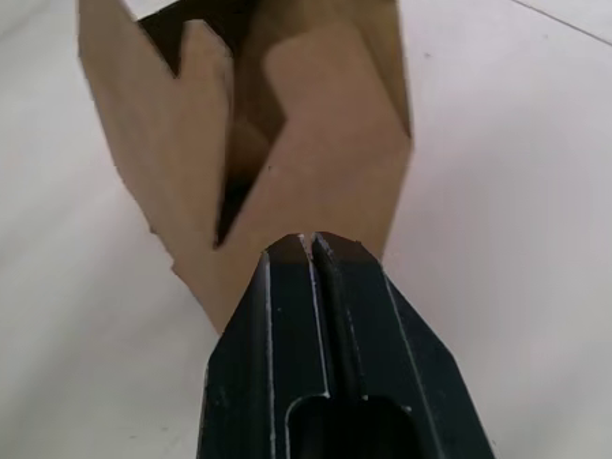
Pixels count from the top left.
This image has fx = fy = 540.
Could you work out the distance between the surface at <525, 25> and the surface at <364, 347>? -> 26.8 cm
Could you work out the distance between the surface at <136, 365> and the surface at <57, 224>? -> 7.4 cm
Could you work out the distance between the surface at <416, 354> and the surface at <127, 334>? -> 14.0 cm
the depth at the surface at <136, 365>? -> 17.5 cm
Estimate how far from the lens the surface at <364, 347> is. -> 6.4 cm
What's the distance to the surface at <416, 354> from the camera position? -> 6.6 cm
